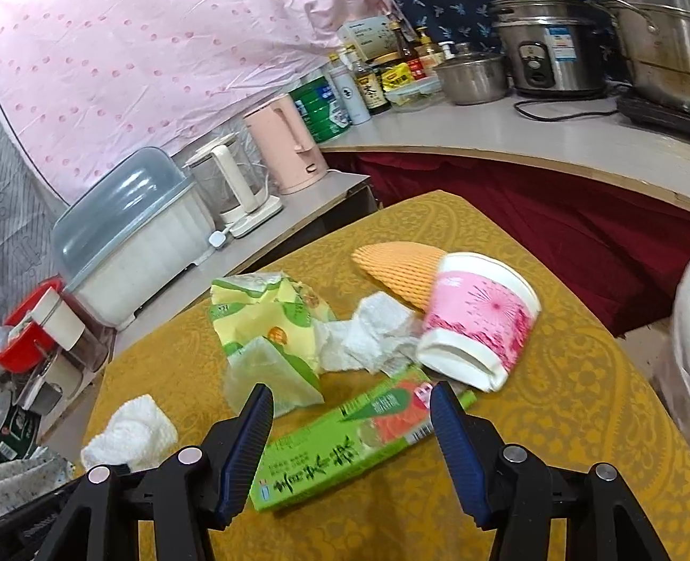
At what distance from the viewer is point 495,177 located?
0.557 meters

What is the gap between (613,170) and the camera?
28.1 cm

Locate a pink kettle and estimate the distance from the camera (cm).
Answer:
(286,145), 75.7 cm

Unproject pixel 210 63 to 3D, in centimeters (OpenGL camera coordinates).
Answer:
(-38.1, 62.4, -73.0)

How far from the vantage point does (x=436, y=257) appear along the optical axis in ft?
1.033

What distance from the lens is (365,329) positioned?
248 mm

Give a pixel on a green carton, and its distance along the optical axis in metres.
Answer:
(344,452), 0.193 metres

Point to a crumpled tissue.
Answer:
(371, 334)

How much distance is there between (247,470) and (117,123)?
3.111 feet

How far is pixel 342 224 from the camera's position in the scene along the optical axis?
0.725 metres

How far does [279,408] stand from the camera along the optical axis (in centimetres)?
24.6

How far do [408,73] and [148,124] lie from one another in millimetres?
778

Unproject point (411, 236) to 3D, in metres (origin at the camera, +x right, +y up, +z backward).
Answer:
(0.080, 0.054, -0.394)

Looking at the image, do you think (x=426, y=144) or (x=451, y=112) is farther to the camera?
(x=451, y=112)

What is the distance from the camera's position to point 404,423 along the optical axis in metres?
0.191

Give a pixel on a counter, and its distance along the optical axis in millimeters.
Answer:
(563,137), 387 millimeters

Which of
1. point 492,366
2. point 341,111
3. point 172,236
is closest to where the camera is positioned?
point 492,366

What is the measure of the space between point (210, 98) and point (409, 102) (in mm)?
549

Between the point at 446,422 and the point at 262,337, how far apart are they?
138 mm

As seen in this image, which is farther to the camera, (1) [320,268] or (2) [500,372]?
(1) [320,268]

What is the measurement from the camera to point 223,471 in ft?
0.228

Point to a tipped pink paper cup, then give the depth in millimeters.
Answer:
(477, 329), 204 millimeters

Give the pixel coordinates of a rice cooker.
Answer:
(547, 47)
